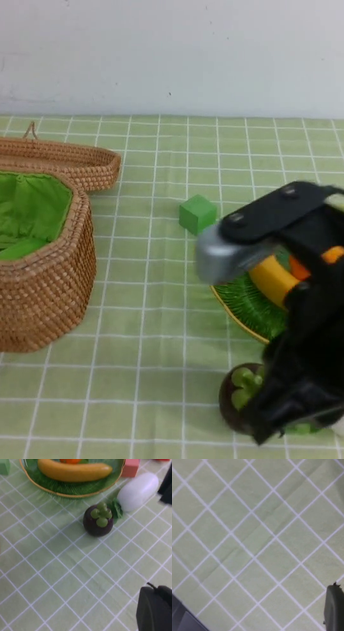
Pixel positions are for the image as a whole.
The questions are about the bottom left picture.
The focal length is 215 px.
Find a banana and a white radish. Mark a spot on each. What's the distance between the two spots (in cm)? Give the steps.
Banana: at (73, 471), depth ≈ 48.4 cm
White radish: at (138, 491), depth ≈ 47.7 cm
Difference across the image ≈ 15.0 cm
Depth difference = 48.4 - 47.7 = 0.7 cm
Distance = sqrt(difference across the image^2 + depth difference^2) = sqrt(15.0^2 + 0.7^2) = 15.0 cm
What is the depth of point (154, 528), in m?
0.492
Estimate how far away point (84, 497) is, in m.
0.485
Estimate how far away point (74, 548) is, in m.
0.453
